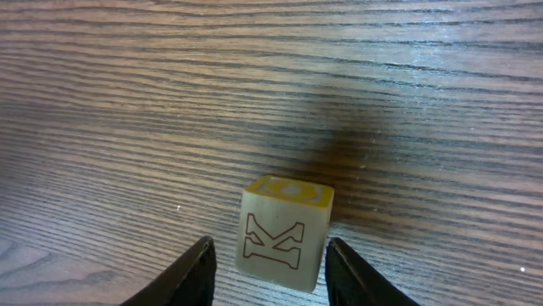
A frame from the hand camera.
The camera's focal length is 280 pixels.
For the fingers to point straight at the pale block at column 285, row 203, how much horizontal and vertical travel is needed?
right by 0.006 m; up by 0.018 m
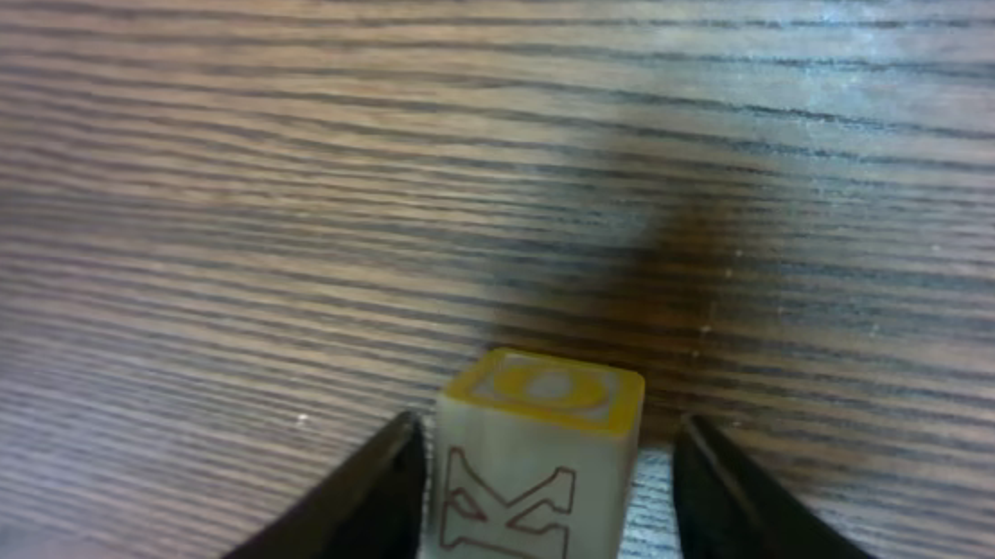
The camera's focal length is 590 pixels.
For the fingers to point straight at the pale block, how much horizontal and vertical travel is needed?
left by 0.001 m; up by 0.011 m
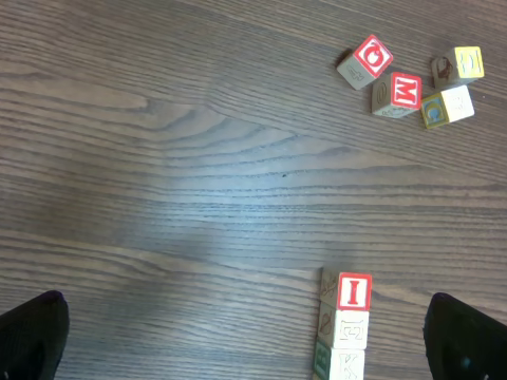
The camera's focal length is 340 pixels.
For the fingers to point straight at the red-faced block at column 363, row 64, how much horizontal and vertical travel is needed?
right by 0.105 m; up by 0.040 m
